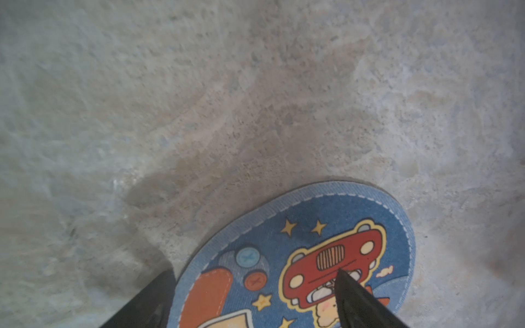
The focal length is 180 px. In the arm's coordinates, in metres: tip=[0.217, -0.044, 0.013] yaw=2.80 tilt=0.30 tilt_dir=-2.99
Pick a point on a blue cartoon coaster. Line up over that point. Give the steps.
Blue cartoon coaster: pixel (257, 279)
Spot straight below the gripper: (255, 264)
Error right in the image ~ 0.002 m
Error up in the image ~ -0.011 m
Image right, in the arm's axes = (cos(yaw), sin(yaw)) = (cos(2.80), sin(2.80)) = (-0.942, 0.335)
Image up, in the arm's axes = (-sin(yaw), cos(yaw)) = (-0.335, -0.942)
Move = error right * image right + error up * image up = 0.002 * (-0.942, 0.335) + (-0.011) * (-0.335, -0.942) = (0.002, 0.011) m
Goal = tip + move = (0.217, -0.044) + (0.002, 0.011) = (0.219, -0.033) m
Distance to move = sqrt(0.002**2 + 0.011**2) = 0.011 m
Already lined up (within 0.02 m)? 0.011 < 0.02, so yes
